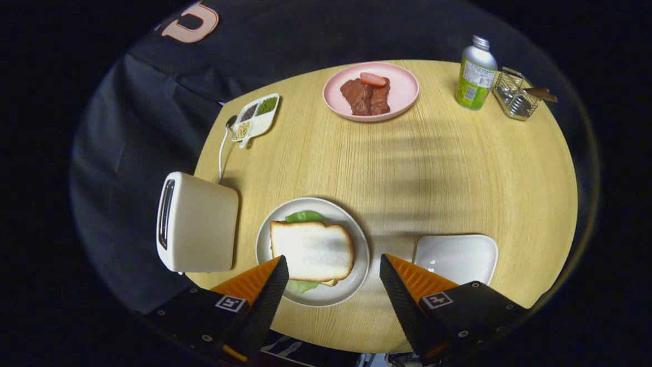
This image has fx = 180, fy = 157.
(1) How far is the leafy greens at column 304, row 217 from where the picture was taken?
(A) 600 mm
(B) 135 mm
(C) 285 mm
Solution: C
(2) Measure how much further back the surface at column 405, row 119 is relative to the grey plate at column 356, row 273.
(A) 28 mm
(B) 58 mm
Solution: B
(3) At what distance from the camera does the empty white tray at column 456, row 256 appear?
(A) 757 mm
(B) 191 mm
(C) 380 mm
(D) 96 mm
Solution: B
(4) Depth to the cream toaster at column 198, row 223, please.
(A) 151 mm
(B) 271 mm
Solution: B
